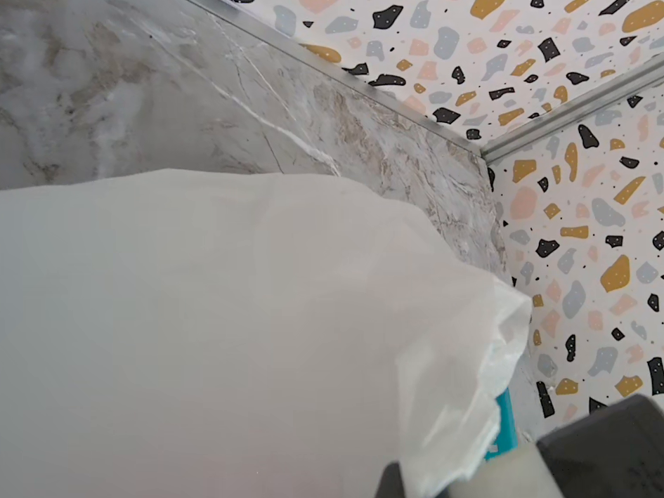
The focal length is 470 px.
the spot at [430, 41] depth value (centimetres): 61.1
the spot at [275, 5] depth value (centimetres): 53.8
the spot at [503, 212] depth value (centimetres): 88.1
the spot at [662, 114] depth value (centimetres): 68.6
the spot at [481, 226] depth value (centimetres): 75.7
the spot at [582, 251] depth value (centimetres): 77.2
